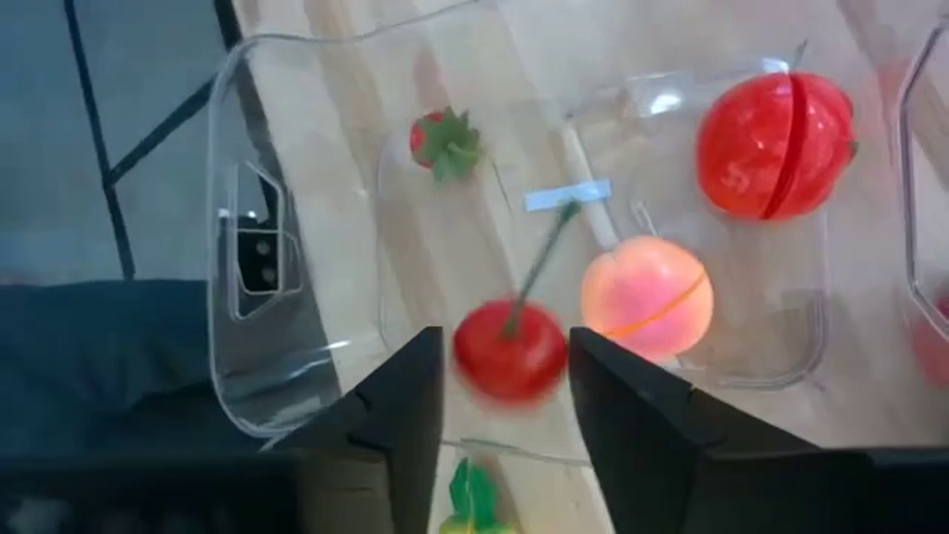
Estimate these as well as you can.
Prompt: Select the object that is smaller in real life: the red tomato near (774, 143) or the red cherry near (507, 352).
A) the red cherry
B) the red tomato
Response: A

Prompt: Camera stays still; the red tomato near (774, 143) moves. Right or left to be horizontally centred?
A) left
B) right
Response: A

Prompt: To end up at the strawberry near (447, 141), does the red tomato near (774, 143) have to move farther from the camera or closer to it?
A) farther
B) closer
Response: A

